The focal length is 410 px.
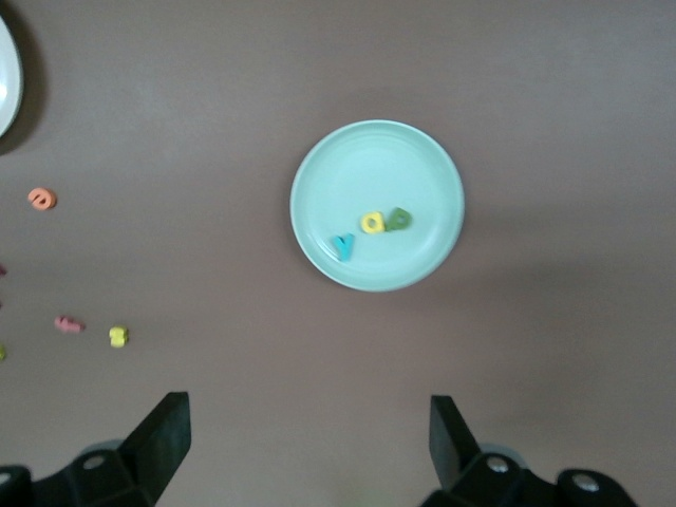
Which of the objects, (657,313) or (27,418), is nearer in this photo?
(657,313)

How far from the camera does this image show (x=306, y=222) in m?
0.492

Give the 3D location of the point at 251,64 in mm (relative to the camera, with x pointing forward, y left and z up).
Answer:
(459, 100, 215)

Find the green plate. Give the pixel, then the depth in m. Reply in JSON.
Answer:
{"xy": [359, 170], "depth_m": 0.482}

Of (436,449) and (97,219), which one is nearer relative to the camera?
(436,449)

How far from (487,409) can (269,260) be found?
365 mm

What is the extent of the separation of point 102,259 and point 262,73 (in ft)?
1.007

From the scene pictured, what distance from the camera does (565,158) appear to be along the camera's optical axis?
48.2 cm

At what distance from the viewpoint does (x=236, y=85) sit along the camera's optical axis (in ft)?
1.523

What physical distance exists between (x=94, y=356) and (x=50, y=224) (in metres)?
0.186

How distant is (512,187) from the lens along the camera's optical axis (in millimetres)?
491

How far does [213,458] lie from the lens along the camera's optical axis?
23.50 inches

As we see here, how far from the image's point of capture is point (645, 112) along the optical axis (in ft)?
1.537

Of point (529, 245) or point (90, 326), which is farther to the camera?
point (90, 326)

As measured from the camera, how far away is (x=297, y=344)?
547mm

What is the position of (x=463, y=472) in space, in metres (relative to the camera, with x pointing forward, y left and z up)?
(0.111, -0.033, -0.060)

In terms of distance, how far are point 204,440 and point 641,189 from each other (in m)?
0.669

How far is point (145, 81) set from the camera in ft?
1.522
